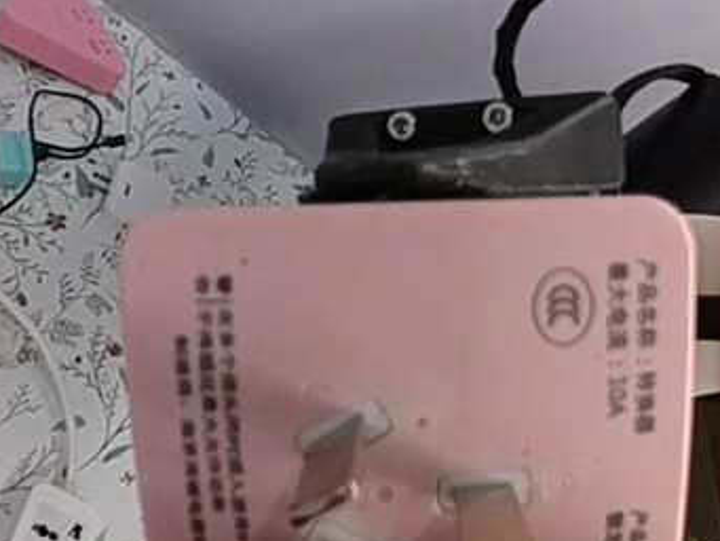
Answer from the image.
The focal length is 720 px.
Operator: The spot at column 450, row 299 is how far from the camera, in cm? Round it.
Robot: The depth is 7 cm.
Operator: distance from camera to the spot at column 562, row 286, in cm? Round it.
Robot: It's about 7 cm away.
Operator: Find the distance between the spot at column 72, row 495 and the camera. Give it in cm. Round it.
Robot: Approximately 45 cm.
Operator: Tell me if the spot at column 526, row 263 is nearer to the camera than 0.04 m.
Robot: Nope.
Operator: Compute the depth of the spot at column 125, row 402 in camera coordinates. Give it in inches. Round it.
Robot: 20 in.
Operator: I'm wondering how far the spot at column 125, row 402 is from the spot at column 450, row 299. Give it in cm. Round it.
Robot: Around 49 cm, point to point.
